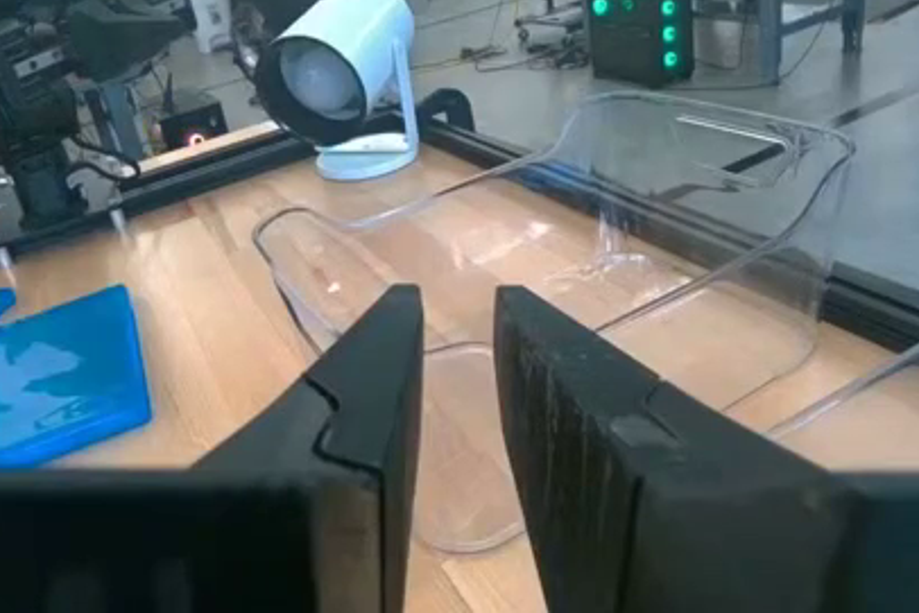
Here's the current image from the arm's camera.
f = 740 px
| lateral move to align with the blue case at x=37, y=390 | Left 23cm |
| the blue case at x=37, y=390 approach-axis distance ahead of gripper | 28cm |
